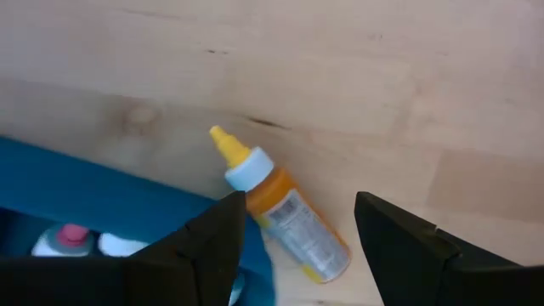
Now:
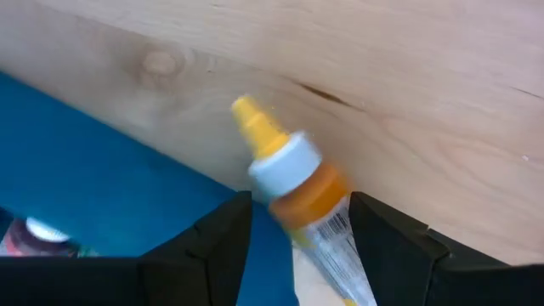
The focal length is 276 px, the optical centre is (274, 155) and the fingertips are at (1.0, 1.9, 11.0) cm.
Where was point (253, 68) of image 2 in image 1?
[213, 110]
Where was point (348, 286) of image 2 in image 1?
[301, 253]
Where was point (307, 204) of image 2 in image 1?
[266, 196]
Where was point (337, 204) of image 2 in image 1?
[287, 194]
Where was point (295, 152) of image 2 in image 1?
[256, 160]
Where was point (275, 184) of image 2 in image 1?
[243, 184]
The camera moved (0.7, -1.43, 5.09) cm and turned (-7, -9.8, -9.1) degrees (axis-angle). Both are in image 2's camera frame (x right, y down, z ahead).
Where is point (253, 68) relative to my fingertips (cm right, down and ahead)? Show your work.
In image 1: (213, 110)
Lens distortion: small
With the camera's turn undone = (213, 110) rotated by (7, 9.8, 9.1) degrees = (271, 70)
Disparity in x = 271 - 253 = 18 px
Pixels from centre = 271 - 274 = -3 px
Depth = (focal length * move right - pixels from centre * move ahead) / disparity = (276 * 0.7 - (-3) * 5.09) / 18 = (193.2 - (-15.27)) / 18 = 208.47 / 18 = 11.6 cm
Right of the camera = (x - centre x) * depth / focal length = (253 - 274) * 11.6 / 276 = -0.9 cm
Down from the camera = (y - centre y) * depth / focal length = (68 - 155) * 11.6 / 276 = -3.7 cm
From the fingertips = (right, down, depth) - fingertips = (-0.9, -3.7, 11.6) - (1.0, 1.9, 11.0) = (-1.9, -5.6, 0.6) cm
Between the fingers? no
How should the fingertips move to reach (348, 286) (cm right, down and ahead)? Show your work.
In image 1: (301, 253)
Lens distortion: small
With the camera's turn undone = (301, 253) rotated by (7, 9.8, 9.1) degrees = (335, 225)
Disparity in y = 225 - 286 = -61 px
Pixels from centre = 225 - 155 = 70 px
Depth = (focal length * move down - pixels from centre * move ahead) / disparity = (276 * (-1.43) - 70 * 5.09) / (-61) = (-394.68 - 356.3) / (-61) = -750.98 / (-61) = 12.3 cm
Right of the camera = (x - centre x) * depth / focal length = (348 - 274) * 12.3 / 276 = 3.3 cm
Down from the camera = (y - centre y) * depth / focal length = (286 - 155) * 12.3 / 276 = 5.8 cm
From the fingertips = (right, down, depth) - fingertips = (3.3, 5.8, 12.3) - (1.0, 1.9, 11.0) = (2.3, 3.9, 1.3) cm
Between the fingers? no
